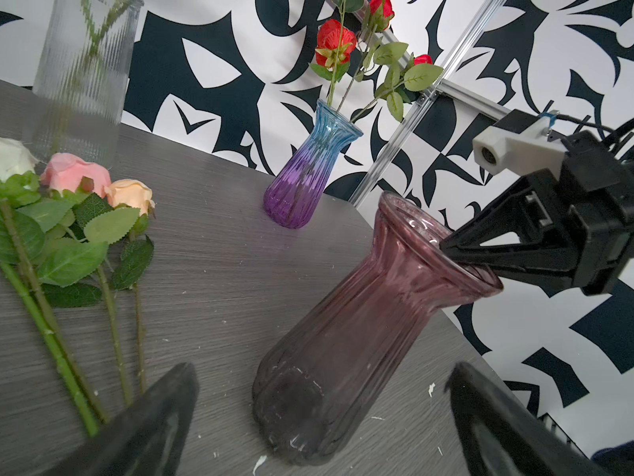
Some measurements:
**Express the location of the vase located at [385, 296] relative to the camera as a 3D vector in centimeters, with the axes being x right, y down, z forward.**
4.7, 4.6, 19.1

